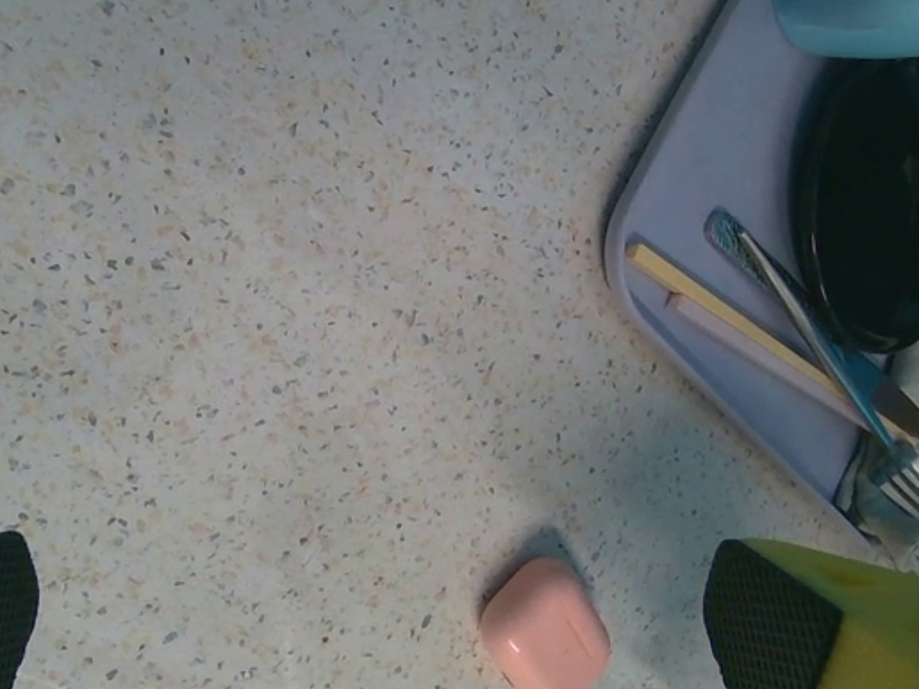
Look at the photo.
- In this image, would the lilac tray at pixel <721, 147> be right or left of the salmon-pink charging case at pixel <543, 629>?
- Right
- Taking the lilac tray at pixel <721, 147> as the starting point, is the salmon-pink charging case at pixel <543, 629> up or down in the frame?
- Down
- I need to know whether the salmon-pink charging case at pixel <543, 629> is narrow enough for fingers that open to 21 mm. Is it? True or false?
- False
